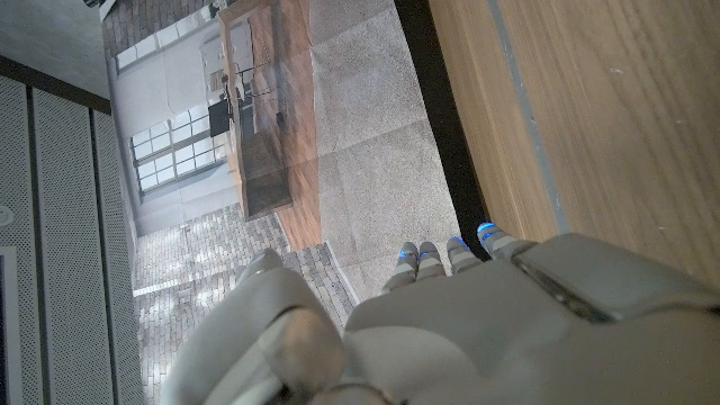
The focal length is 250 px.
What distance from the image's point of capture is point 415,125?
1.586 feet

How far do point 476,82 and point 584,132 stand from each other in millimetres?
224

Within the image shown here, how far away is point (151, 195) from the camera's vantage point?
63.5cm

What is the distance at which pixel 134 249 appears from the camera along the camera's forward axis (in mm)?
636

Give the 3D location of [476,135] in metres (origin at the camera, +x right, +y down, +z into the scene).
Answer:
(0.194, -0.123, 0.420)

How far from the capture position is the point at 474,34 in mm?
329

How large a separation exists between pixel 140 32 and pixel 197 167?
0.433 m

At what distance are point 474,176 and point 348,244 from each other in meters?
0.276

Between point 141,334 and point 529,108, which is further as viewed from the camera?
point 141,334

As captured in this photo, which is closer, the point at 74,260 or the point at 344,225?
the point at 344,225

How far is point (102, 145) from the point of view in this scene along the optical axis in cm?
126.0

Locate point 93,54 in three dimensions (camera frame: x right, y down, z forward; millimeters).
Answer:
(-1157, -638, 1079)

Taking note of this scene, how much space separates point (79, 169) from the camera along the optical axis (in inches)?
45.21

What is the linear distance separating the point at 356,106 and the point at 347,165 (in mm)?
116

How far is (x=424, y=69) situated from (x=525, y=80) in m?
0.326

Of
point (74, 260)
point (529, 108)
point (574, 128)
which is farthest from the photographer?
point (74, 260)

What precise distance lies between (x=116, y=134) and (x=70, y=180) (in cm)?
75.3

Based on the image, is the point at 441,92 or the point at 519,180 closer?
the point at 519,180

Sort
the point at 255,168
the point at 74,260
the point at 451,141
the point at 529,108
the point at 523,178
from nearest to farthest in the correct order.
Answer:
the point at 529,108
the point at 523,178
the point at 451,141
the point at 255,168
the point at 74,260

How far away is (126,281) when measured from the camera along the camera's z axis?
1173 millimetres

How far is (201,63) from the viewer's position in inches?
24.84

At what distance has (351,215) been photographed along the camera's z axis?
50.0 cm

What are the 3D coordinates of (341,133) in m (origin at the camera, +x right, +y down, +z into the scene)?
(-0.041, -0.156, 0.519)
